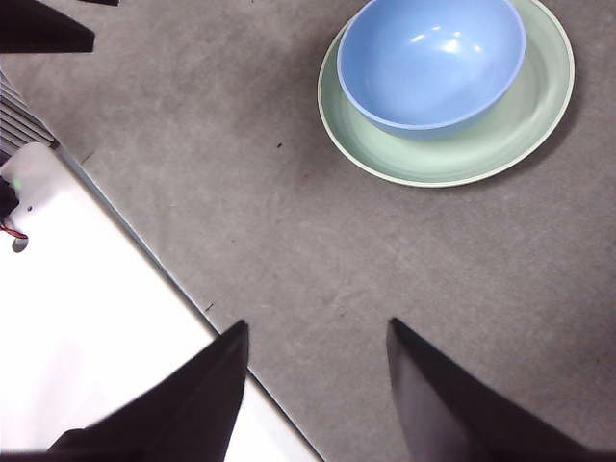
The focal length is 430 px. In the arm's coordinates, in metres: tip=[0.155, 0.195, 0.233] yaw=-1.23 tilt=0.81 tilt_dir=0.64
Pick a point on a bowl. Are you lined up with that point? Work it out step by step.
Bowl: at (430, 59)
Spot straight below the gripper: (403, 380)
Gap right in the picture ≈ 0.044 m
Gap up in the picture ≈ 0.265 m
Picture right, in the arm's axes = (cos(yaw), sin(yaw)) = (cos(-1.23), sin(-1.23)) = (0.334, -0.942)
Picture up, in the arm's axes = (-sin(yaw), cos(yaw)) = (0.942, 0.334)
Move = gap right × picture right + gap up × picture up = 0.044 × (0.334, -0.942) + 0.265 × (0.942, 0.334) = (0.264, 0.047) m
Target = tip + move = (0.155, 0.195) + (0.264, 0.047) = (0.419, 0.242) m
Length of the move = √(0.264² + 0.047²) = 0.268 m
Lined up (within 0.02 m)? 0.268 ≥ 0.02, so no
